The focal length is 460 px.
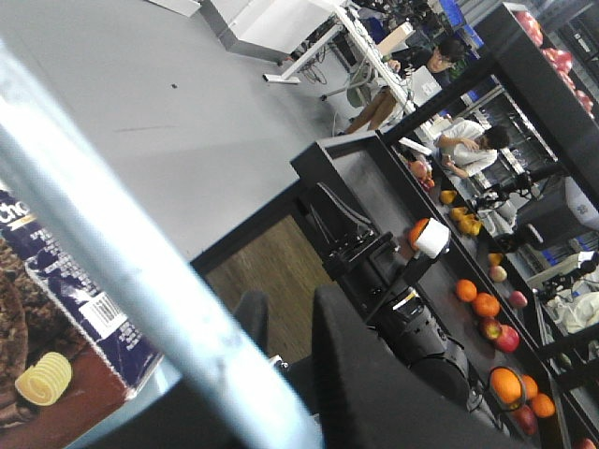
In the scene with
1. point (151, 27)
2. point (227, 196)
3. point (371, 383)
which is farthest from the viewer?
point (151, 27)

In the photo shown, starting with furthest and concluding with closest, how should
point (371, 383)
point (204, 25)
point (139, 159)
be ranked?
point (204, 25)
point (139, 159)
point (371, 383)

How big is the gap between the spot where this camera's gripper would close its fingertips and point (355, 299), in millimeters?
357

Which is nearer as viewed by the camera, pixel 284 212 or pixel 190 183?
pixel 284 212

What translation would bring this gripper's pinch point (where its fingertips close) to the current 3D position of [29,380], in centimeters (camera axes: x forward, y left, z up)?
(11.8, 13.2, -6.1)

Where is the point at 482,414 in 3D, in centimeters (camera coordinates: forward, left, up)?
(44.8, -18.8, -20.4)

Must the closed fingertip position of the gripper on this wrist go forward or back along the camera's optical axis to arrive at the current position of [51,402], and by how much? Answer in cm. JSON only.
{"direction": "forward", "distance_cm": 11.9}

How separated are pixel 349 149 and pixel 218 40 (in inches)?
77.46

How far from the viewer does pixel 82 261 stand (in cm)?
6.2

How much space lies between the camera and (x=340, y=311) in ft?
0.33

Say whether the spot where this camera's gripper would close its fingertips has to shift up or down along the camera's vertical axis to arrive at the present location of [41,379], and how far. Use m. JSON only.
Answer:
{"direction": "down", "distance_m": 0.061}

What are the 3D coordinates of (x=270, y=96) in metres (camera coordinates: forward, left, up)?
(3.301, 0.124, 0.762)

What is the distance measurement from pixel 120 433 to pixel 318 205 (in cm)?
45.3

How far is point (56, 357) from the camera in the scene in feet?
0.80

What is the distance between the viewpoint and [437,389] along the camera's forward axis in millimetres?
429

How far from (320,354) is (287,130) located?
3.13m

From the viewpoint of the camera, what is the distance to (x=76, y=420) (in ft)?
0.80

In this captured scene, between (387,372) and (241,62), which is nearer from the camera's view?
(387,372)

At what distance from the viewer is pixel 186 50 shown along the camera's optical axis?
267.8cm

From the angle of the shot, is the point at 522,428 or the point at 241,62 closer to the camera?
the point at 522,428

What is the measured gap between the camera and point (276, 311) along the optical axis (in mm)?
1426

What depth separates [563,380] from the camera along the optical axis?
1748mm

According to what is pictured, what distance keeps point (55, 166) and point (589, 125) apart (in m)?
1.54

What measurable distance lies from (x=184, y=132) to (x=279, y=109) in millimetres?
1239

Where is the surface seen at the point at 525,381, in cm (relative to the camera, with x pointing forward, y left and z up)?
(147.1, -75.2, -56.2)

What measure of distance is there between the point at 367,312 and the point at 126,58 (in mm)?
2039

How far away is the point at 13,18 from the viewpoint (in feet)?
5.64
